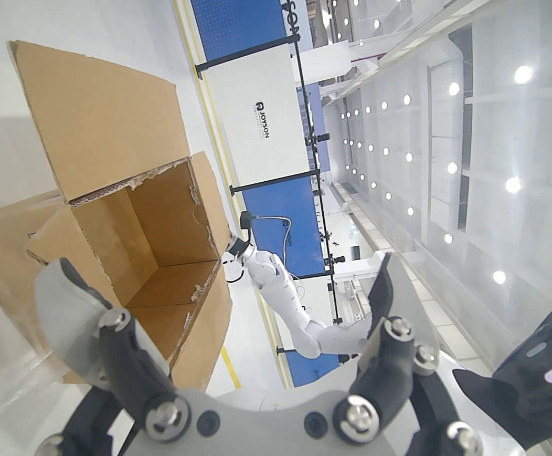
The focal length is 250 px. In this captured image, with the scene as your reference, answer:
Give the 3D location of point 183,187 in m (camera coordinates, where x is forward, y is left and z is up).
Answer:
(0.489, 0.180, 0.078)

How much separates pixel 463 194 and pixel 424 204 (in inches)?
37.82

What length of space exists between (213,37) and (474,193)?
17.649 feet

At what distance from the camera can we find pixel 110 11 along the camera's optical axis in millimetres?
1486

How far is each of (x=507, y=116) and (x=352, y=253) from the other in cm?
438.7

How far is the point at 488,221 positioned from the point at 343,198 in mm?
3870

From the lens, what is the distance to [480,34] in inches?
173.64

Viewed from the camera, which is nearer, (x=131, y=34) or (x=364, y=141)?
(x=131, y=34)

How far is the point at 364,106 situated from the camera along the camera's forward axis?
781.1 cm

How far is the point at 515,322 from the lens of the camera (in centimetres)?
448.1

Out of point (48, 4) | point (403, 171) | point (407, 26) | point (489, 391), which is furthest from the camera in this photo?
point (403, 171)

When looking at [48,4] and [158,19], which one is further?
[158,19]

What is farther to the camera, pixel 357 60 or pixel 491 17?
pixel 357 60

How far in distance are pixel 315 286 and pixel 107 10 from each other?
3.594m

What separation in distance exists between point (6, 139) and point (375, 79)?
8.823 meters

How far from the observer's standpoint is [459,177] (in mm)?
5466

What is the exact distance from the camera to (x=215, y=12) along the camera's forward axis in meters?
2.624

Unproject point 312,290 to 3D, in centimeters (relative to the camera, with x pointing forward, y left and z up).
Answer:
(381.8, -56.5, -94.9)

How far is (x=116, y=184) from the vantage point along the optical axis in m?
0.253

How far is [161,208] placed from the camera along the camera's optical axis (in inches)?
20.07

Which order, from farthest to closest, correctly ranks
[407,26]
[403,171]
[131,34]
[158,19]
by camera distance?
1. [403,171]
2. [407,26]
3. [158,19]
4. [131,34]

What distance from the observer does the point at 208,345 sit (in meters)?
0.414

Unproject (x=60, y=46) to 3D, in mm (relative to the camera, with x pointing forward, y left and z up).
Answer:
(1066, 973, 829)
